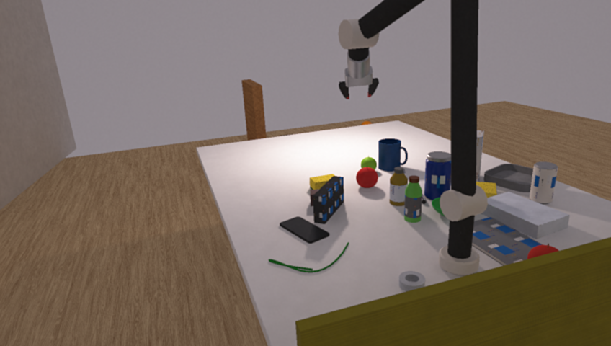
Query: What is the distance between the camera and the box located at x=328, y=200?
Result: about 1.3 metres
Query: Give the depth of the mug located at x=390, y=154 relative to the camera.
Result: about 1.7 metres
Query: Range to the phone located at x=304, y=229?
Result: about 1.3 metres
